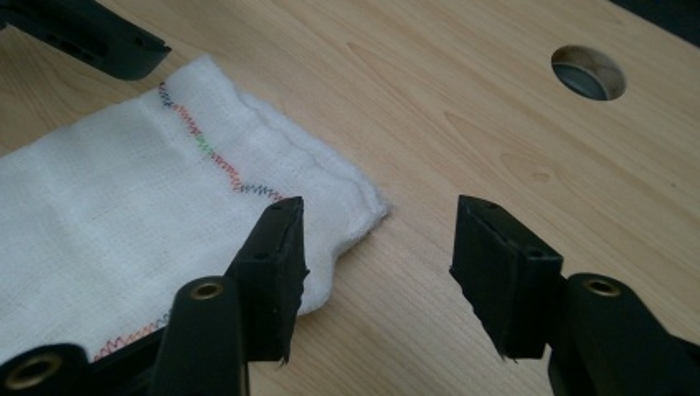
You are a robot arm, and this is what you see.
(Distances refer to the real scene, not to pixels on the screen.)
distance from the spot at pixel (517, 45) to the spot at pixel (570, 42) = 0.041 metres.
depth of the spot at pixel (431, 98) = 0.211 metres.
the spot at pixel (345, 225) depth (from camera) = 0.161 metres.
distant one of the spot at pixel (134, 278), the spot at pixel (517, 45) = The spot at pixel (517, 45).
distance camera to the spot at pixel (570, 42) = 0.247 metres.
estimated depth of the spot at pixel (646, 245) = 0.180 metres.
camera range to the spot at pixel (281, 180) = 0.167 metres.
